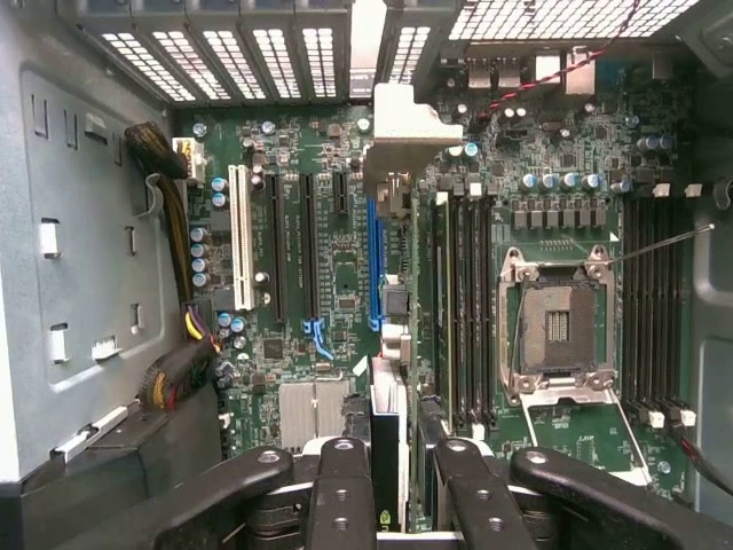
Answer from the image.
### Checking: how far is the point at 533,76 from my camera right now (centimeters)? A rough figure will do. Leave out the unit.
26

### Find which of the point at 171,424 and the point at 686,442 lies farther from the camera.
point at 686,442

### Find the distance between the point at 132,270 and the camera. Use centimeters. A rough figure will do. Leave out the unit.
22

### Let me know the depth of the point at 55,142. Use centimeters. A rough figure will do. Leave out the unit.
17

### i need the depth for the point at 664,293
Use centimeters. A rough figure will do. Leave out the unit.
29

